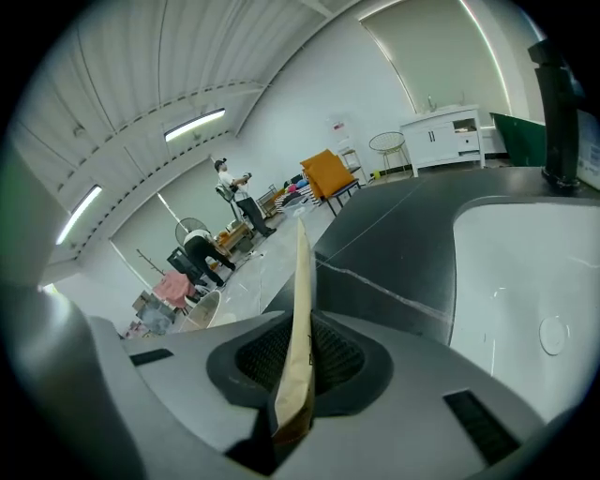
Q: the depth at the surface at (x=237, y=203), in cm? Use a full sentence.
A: The surface at (x=237, y=203) appears at a camera distance of 259.7 cm.
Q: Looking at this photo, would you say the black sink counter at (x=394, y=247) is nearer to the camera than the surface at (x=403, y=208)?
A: yes
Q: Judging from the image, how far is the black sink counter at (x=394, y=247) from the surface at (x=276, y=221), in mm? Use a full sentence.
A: The distance of the black sink counter at (x=394, y=247) from the surface at (x=276, y=221) is about 3553 mm.
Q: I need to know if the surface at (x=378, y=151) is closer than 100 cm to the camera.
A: no
